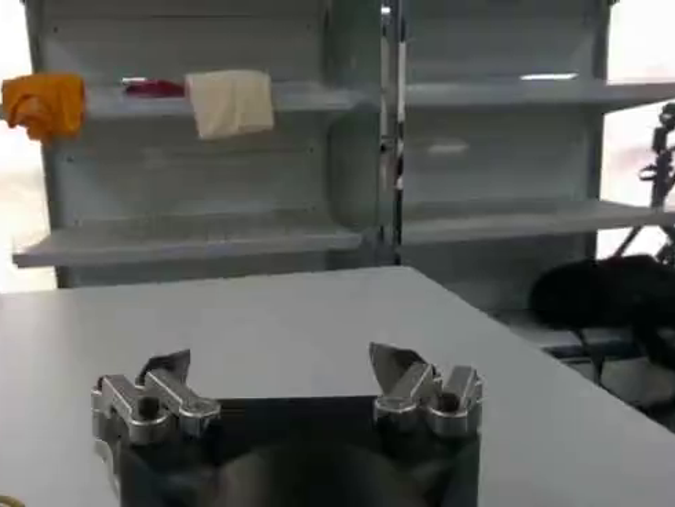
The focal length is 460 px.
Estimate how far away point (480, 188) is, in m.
1.63
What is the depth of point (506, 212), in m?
1.46
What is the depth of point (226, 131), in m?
1.13
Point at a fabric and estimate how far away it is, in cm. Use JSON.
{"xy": [232, 101], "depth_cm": 112.0}
